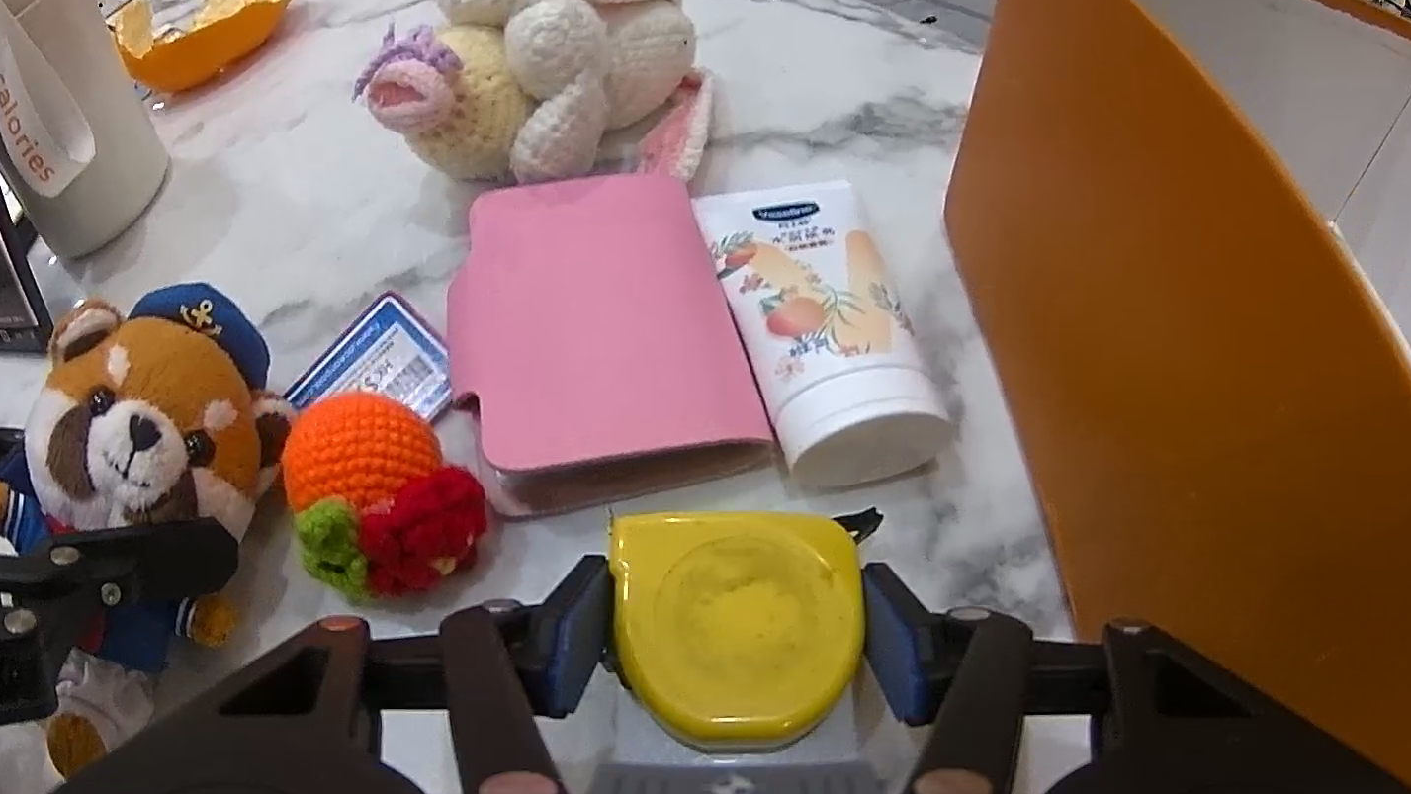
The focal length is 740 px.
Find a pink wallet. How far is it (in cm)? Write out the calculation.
Pixel: (593, 344)
Opposite edges: (450, 368), (726, 306)
Apparent span = √((726 − 450)² + (368 − 306)²) = 283 px
Real span ≈ 7.6 cm
Distance from the camera = focal length × real span ÷ apparent span = 740 × 7.6 ÷ 283 = 19.9 cm
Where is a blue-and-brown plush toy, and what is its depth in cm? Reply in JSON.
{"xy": [154, 419], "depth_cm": 12.8}
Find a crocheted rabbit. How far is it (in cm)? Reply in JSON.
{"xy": [539, 62], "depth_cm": 20.5}
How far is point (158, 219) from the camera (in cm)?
25.7
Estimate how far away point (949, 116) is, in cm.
28.3
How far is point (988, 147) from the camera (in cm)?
19.8
